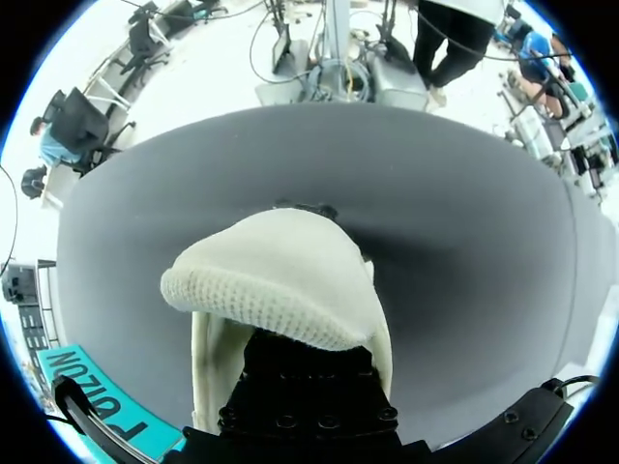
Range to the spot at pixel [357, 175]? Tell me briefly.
14.8 cm from the camera.
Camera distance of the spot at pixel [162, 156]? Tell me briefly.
17.6 cm or so.
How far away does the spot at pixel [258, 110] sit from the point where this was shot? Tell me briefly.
16.8 cm.
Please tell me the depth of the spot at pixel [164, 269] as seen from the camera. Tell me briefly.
Depth: 15.7 cm.
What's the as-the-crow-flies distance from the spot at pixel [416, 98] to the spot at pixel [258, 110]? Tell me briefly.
The distance is about 83.8 cm.
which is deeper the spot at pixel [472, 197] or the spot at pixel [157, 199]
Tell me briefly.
The spot at pixel [157, 199] is deeper.
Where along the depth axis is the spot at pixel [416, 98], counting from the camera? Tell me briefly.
It's about 63.9 cm away.
